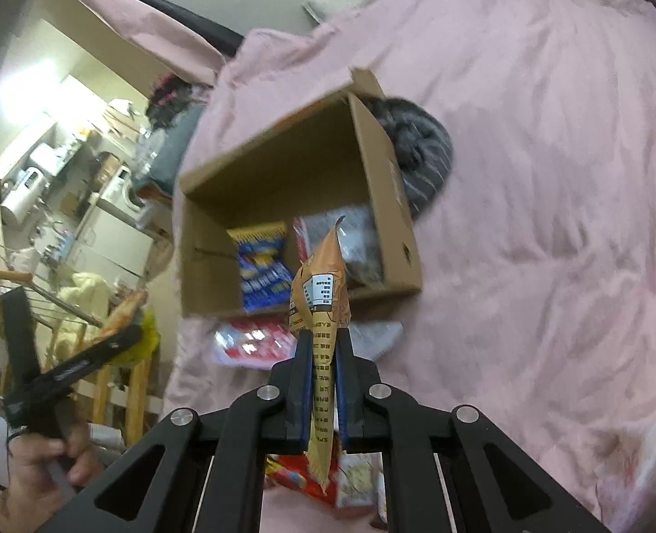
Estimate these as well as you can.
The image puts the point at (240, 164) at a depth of 318 millimeters.
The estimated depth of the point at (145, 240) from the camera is 2459 millimeters.
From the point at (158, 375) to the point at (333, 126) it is 1742 millimeters.
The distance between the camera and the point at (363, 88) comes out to 253 millimeters.
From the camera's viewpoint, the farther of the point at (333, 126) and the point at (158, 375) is the point at (158, 375).
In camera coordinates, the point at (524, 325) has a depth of 188 millimeters.
